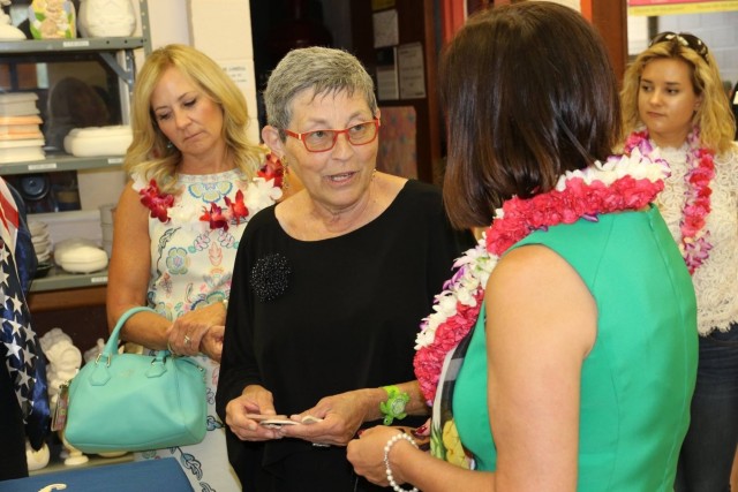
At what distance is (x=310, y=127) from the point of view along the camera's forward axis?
2.15m

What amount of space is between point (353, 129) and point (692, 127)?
6.91ft

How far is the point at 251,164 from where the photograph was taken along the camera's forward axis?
3.10 m

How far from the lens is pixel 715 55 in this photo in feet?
17.3

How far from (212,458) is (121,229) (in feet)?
2.52

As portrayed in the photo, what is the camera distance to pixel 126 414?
262 cm

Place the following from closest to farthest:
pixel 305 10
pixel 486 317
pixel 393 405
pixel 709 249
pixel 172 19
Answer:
pixel 486 317 → pixel 393 405 → pixel 709 249 → pixel 172 19 → pixel 305 10

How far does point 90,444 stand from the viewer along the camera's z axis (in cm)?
269

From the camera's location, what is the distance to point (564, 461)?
126 centimetres

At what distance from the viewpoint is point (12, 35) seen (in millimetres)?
3754

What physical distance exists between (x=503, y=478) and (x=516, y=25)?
657mm

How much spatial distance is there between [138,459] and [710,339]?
208 centimetres

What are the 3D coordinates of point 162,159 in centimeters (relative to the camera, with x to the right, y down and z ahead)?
(-67, -28, 311)

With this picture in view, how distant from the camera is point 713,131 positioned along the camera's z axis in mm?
3693

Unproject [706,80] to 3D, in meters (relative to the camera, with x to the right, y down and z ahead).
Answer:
(1.31, -0.65, 3.74)

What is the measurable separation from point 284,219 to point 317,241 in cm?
14

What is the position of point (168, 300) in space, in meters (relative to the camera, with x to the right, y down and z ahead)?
(-0.62, 0.17, 2.99)

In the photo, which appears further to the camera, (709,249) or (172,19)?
(172,19)

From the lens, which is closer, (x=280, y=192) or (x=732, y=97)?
(x=280, y=192)

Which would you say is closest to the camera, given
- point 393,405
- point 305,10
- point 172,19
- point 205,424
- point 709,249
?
point 393,405

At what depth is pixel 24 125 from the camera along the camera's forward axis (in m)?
3.91

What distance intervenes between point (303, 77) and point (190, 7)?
2.28m

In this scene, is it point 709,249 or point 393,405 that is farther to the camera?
point 709,249
